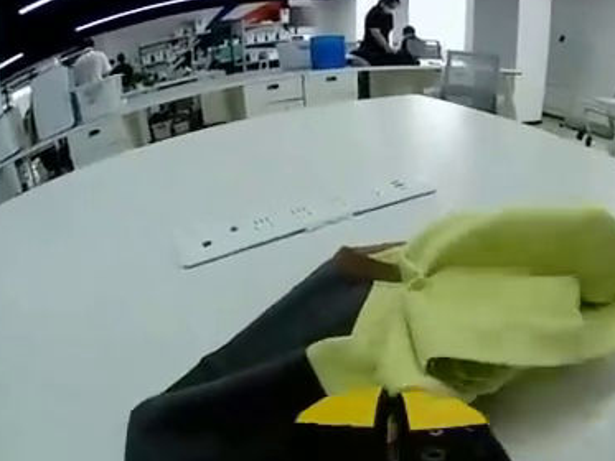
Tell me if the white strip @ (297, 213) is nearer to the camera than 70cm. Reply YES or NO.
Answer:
YES
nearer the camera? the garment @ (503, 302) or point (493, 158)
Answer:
garment @ (503, 302)
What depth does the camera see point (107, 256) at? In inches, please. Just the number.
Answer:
13.8
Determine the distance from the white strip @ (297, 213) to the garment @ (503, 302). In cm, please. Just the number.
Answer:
25.4
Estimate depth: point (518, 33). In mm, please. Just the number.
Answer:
3092
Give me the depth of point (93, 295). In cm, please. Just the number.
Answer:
29.1
